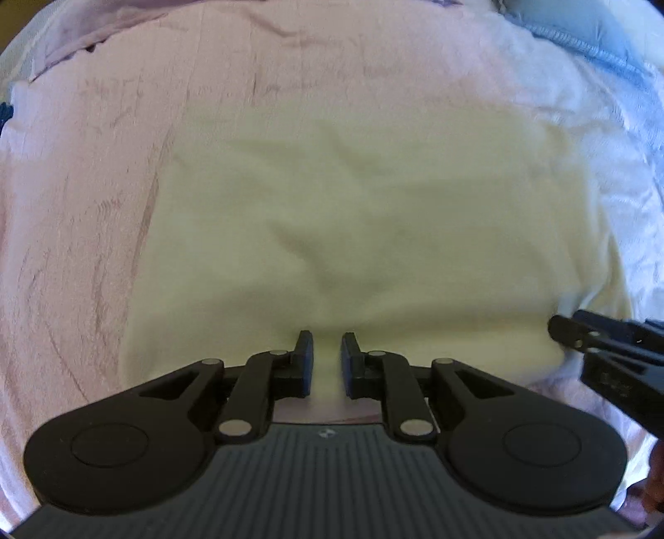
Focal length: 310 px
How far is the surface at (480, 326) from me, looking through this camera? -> About 176mm from the camera.
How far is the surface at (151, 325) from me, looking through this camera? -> About 164mm from the camera.
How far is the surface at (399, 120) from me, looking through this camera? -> About 234mm from the camera.
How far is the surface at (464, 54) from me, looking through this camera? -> About 294mm from the camera.
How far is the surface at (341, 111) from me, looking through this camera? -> About 234mm from the camera.
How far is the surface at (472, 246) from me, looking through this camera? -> About 198mm from the camera.
